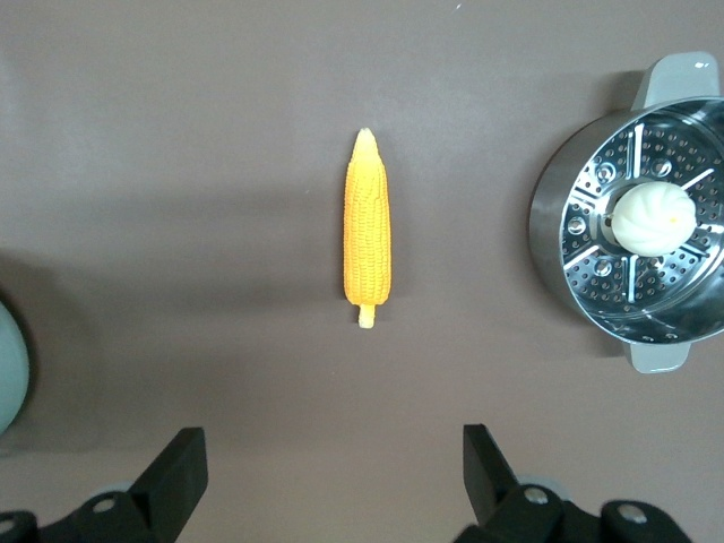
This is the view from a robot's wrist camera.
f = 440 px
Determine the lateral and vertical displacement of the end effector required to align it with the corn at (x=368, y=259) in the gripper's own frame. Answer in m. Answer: Right by 0.017 metres, then up by 0.041 metres.
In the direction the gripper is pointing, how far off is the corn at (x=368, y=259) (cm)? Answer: 27.9 centimetres.
